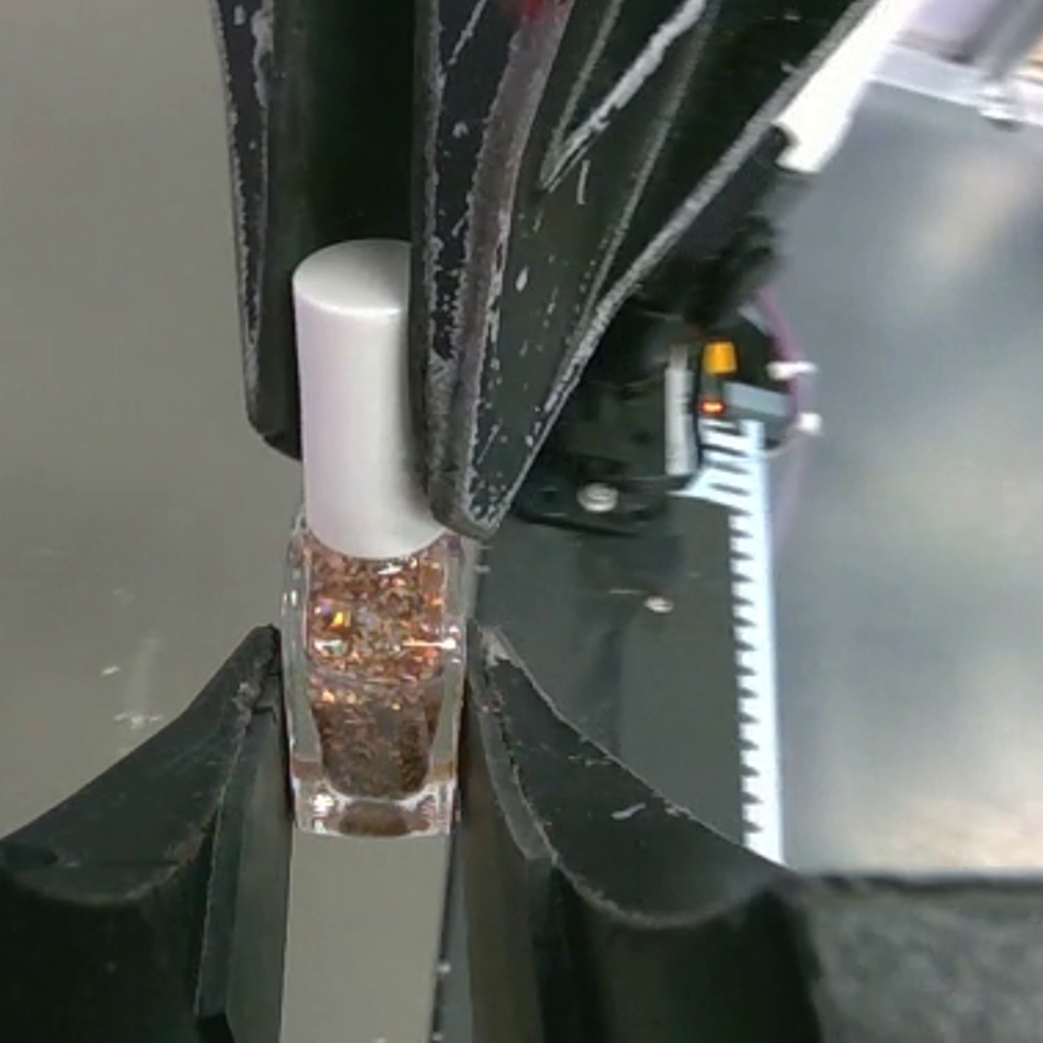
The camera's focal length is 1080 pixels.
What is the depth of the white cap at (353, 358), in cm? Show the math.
Physical span ≈ 3.2 cm
Edges: (340, 245), (377, 555)
Span in pixels = √((377 − 340)² + (555 − 245)²) = 312 px
Depth = focal length × physical span / span in pixels = 1080 × 3.2 / 312 = 11.1 cm
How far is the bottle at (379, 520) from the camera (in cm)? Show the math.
Physical span ≈ 6.8 cm
Edges: (369, 835), (388, 240)
Span in pixels = √((388 − 369)² + (835 − 240)²) = 595 px
Depth = focal length × physical span / span in pixels = 1080 × 6.8 / 595 = 12.3 cm
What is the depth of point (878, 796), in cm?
43.3
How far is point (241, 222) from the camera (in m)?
0.10
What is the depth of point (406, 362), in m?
0.10
